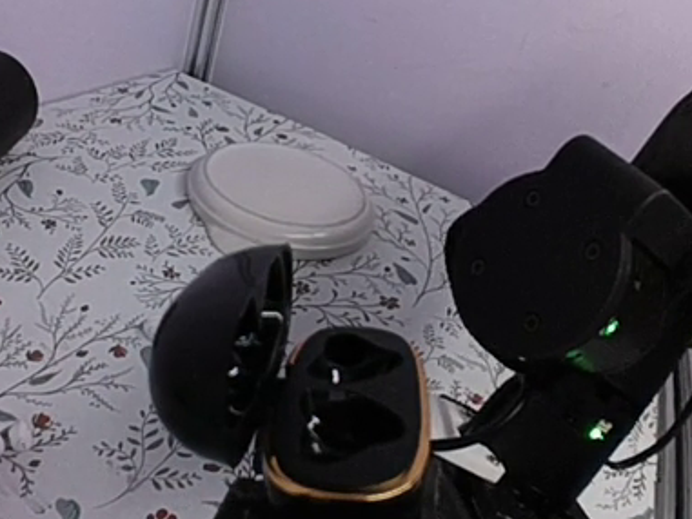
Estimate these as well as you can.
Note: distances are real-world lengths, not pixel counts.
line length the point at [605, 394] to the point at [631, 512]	8.9 inches
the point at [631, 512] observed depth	15.1 inches
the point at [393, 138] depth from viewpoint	31.1 inches
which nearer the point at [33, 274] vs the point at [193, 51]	the point at [33, 274]
